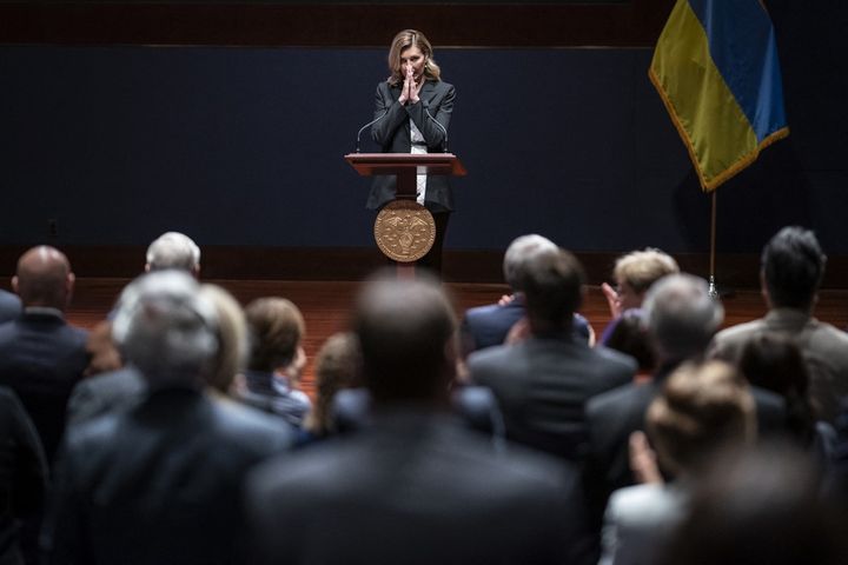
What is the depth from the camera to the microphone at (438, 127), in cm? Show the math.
Edge pixels: (426, 106), (447, 151)
Actual size across the view: about 23.6 cm
Size in pixels = sqrt((447 - 426)^2 + (151 - 106)^2) = 50 px
Focal length: about 2460 px
Distance from the camera = focal length * actual size / size in pixels = 2460 * 23.6 / 50 = 1161.1 cm
